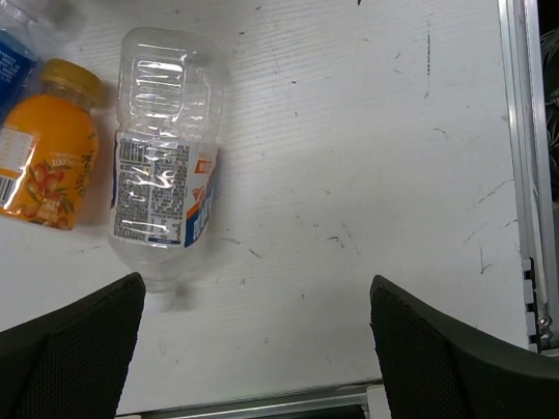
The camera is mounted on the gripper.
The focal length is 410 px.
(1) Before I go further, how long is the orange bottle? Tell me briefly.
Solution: Probably 4.6 inches.
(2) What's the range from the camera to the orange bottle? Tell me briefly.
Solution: About 10.7 inches.
